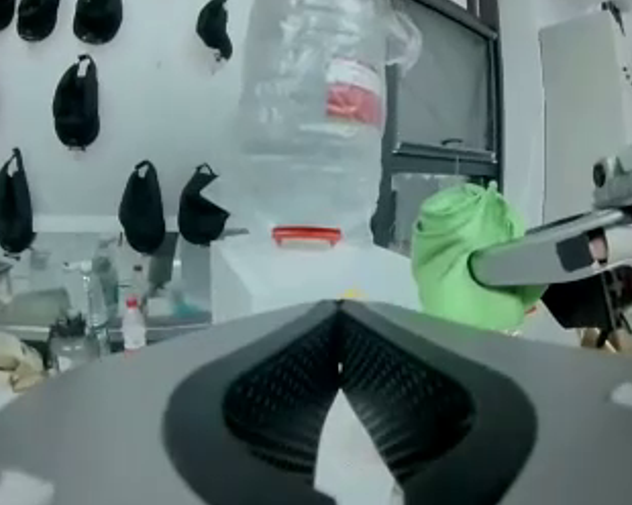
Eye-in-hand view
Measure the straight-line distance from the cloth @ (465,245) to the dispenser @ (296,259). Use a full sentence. Between the cloth @ (465,245) and the dispenser @ (296,259), the distance is 31.1cm.
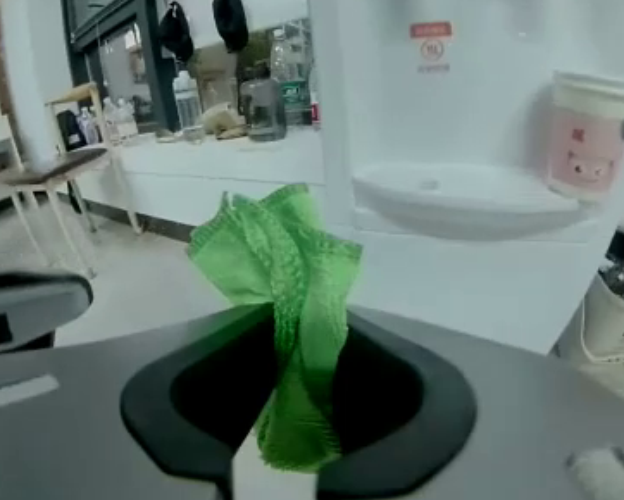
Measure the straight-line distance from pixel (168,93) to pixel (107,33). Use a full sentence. Between pixel (168,93) and pixel (107,33), the distance is 67.0cm.
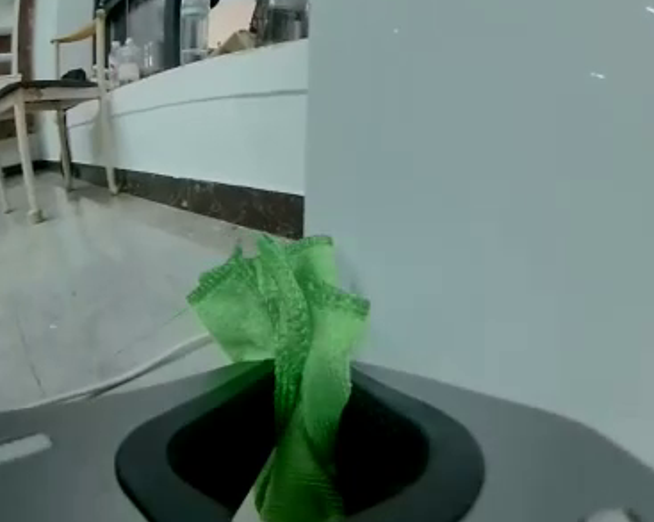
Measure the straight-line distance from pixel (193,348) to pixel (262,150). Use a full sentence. Between pixel (193,348) and pixel (262,150), the distance is 38.6cm.
